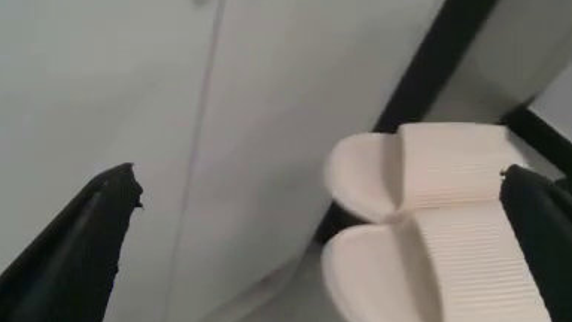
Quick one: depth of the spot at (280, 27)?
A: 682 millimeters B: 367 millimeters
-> B
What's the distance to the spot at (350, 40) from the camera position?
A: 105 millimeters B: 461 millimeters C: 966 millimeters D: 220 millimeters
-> B
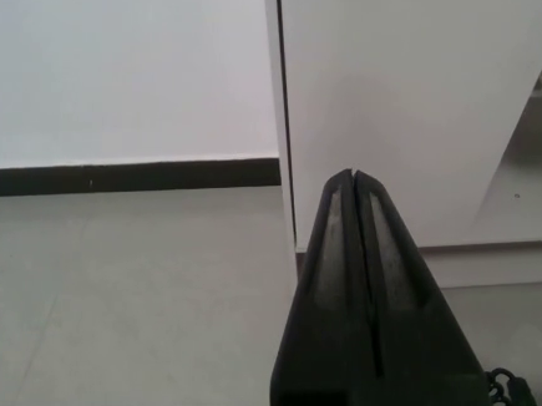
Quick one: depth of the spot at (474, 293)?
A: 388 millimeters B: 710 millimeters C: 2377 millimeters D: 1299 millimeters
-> B
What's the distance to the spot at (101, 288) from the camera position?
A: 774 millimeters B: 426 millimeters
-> A
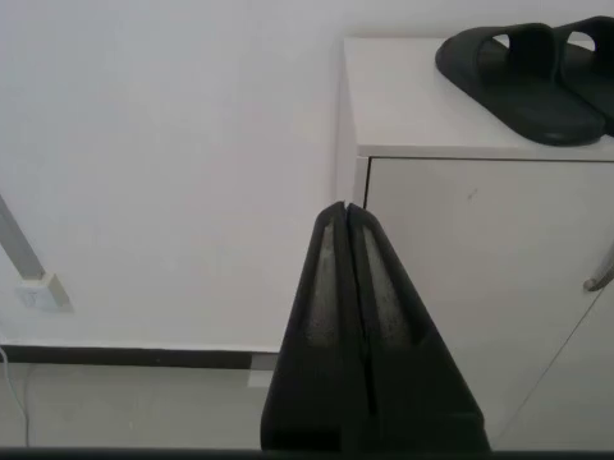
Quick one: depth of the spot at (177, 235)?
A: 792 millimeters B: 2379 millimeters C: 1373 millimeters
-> A
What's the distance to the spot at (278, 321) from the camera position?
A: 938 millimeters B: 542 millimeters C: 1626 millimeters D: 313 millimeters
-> A
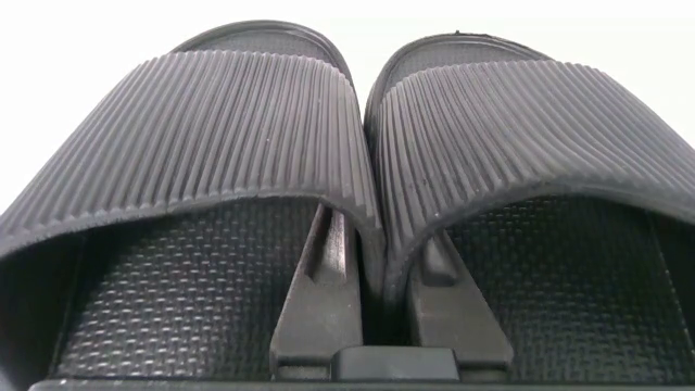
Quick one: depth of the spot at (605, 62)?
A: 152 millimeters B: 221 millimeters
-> B
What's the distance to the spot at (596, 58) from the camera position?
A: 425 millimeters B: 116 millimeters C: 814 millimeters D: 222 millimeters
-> D
